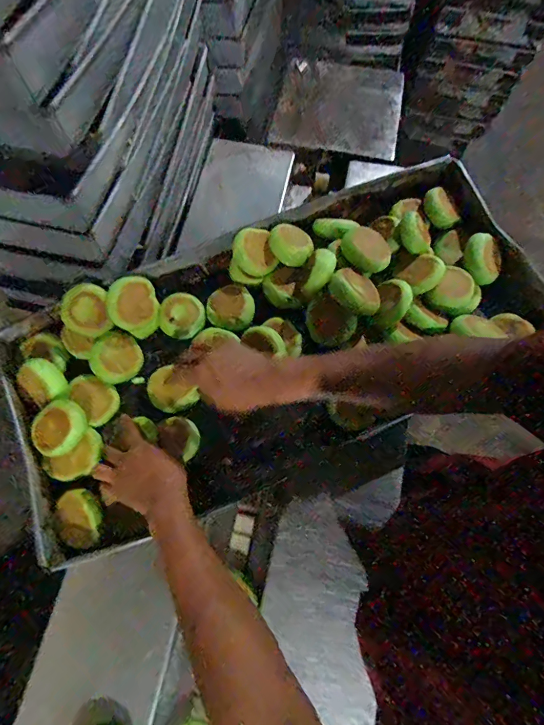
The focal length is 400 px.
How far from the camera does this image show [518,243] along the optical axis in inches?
25.19

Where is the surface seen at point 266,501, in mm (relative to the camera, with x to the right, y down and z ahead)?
(-8, 204, 584)

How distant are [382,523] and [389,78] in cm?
87.0

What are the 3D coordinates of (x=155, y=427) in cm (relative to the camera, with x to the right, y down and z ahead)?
(-16.5, 9.3, 56.5)

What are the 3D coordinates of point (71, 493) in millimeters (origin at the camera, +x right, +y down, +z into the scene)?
(-264, 174, 526)

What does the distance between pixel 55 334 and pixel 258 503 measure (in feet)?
1.34

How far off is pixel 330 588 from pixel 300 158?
756 mm

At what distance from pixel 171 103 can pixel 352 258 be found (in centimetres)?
43.3

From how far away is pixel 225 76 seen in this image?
856 mm

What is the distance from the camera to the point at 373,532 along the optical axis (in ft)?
1.81

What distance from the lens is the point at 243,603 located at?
16.06 inches

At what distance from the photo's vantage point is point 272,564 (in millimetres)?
565

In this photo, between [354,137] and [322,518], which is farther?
[354,137]

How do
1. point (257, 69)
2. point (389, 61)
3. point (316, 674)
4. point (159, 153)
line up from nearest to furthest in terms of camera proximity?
point (316, 674), point (159, 153), point (257, 69), point (389, 61)

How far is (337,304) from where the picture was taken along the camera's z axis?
1.913ft

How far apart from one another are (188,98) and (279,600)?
2.873 ft

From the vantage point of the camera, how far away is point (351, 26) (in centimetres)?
120.7

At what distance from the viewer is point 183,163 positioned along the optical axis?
2.507ft

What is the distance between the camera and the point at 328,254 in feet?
1.90

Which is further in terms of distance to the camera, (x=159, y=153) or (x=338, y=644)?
(x=159, y=153)

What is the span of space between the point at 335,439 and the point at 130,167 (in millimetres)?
524

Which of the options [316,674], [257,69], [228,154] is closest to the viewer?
[316,674]

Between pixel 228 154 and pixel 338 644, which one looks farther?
pixel 228 154
